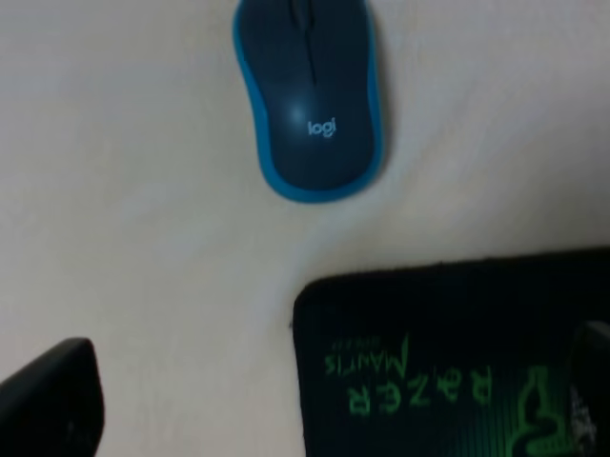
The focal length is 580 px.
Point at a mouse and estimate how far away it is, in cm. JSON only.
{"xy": [306, 51], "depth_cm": 23.2}
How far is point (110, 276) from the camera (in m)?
0.272
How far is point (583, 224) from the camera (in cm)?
28.3
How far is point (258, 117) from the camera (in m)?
0.238
